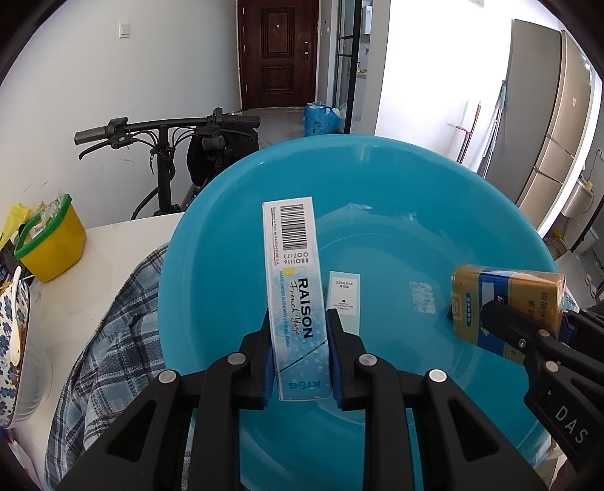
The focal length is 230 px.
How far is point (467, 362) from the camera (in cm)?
16.4
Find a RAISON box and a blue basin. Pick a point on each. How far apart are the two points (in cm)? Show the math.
RAISON box: at (293, 302), depth ≈ 8.9 cm
Blue basin: at (378, 170), depth ≈ 24.5 cm
Gap across the image ≈ 14.8 cm
Depth gap = 24.5 - 8.9 = 15.6 cm
Straight-line distance = √(gap across the image² + depth gap²) = √(14.8² + 15.6²) = 21.5 cm
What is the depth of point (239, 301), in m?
0.159
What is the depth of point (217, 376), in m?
0.065
